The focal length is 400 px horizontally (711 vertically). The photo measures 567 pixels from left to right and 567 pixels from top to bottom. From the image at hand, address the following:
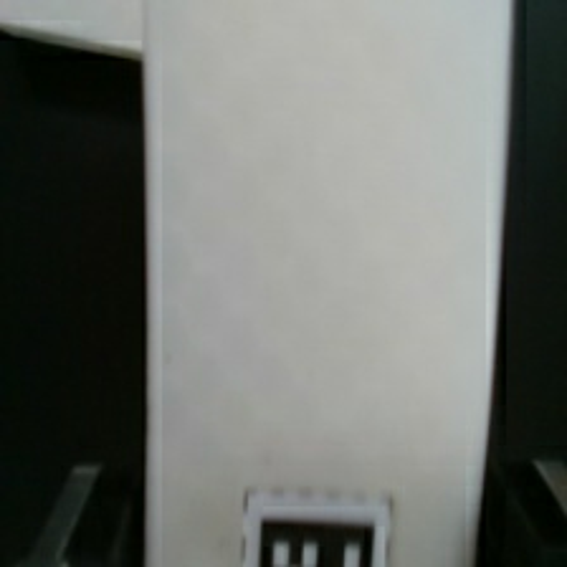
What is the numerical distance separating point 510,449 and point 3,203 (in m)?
0.318

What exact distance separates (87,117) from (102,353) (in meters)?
0.071

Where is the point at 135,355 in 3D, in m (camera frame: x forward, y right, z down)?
(0.226, -0.086, 0.024)

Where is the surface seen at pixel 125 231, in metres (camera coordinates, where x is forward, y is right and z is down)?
(0.218, -0.088, -0.014)

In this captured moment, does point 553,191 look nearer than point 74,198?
No

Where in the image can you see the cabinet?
(310, 254)

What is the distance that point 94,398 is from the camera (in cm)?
22.4

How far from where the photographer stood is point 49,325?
215 mm

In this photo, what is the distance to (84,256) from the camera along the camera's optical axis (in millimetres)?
215

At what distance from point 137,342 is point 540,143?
26.1 cm

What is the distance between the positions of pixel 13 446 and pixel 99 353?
2.11 inches

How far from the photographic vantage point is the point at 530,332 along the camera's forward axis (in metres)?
0.275

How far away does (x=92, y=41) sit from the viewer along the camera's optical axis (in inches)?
7.07

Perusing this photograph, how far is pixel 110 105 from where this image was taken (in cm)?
21.0

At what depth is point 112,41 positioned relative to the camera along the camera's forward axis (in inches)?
7.08

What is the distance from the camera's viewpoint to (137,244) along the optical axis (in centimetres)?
22.0

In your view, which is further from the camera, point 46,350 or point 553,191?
point 553,191
